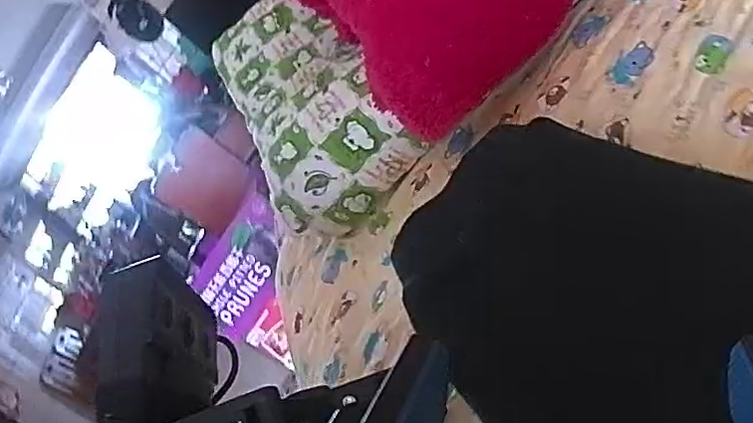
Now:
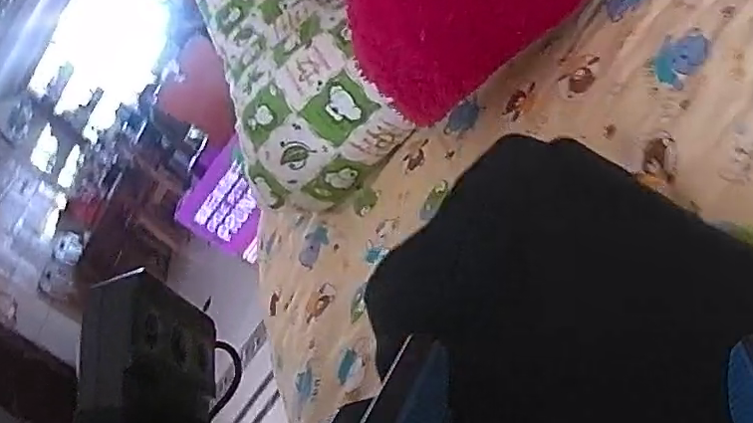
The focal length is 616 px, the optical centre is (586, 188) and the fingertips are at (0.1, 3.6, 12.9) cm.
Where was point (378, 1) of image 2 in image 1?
[390, 38]
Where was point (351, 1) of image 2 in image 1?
[365, 42]
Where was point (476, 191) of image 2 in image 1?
[476, 164]
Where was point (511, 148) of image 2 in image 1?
[501, 133]
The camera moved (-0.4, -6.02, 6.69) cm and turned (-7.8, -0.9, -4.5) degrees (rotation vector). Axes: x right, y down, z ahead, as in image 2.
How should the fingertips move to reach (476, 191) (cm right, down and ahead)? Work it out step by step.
Match in image 1: (476, 164)
Lens distortion: small
Corrected for the turn = (476, 164) rotated by (7.8, 0.9, 4.5) degrees = (490, 71)
Disparity in y = 71 - 191 = -120 px
Pixels from centre = 71 - 188 = -117 px
Depth = (focal length · move down - pixels from centre · move ahead) / disparity = (616 · (-6.02) - (-117) · 6.69) / (-120) = (-3708.32 - (-782.73)) / (-120) = -2925.59 / (-120) = 24.4 cm
Right of the camera = (x - centre x) · depth / focal length = (476 - 586) · 24.4 / 616 = -4.4 cm
Down from the camera = (y - centre y) · depth / focal length = (191 - 188) · 24.4 / 616 = 0.1 cm
From the fingertips = (right, down, depth) - fingertips = (-4.4, 0.1, 24.4) - (0.1, 3.6, 12.9) = (-4.5, -3.5, 11.5) cm
Between the fingers? no
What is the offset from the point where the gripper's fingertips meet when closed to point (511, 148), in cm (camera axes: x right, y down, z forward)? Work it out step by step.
Match in image 1: (501, 133)
Lens distortion: small
Corrected for the turn = (501, 133) rotated by (7.8, 0.9, 4.5) degrees = (517, 41)
Disparity in y = 41 - 148 = -107 px
Pixels from centre = 41 - 188 = -147 px
Depth = (focal length · move down - pixels from centre · move ahead) / disparity = (616 · (-6.02) - (-147) · 6.69) / (-107) = (-3708.32 - (-983.43)) / (-107) = -2724.89 / (-107) = 25.5 cm
Right of the camera = (x - centre x) · depth / focal length = (511 - 586) · 25.5 / 616 = -3.1 cm
Down from the camera = (y - centre y) · depth / focal length = (148 - 188) · 25.5 / 616 = -1.7 cm
From the fingertips = (right, down, depth) - fingertips = (-3.1, -1.7, 25.5) - (0.1, 3.6, 12.9) = (-3.2, -5.3, 12.6) cm
Between the fingers? no
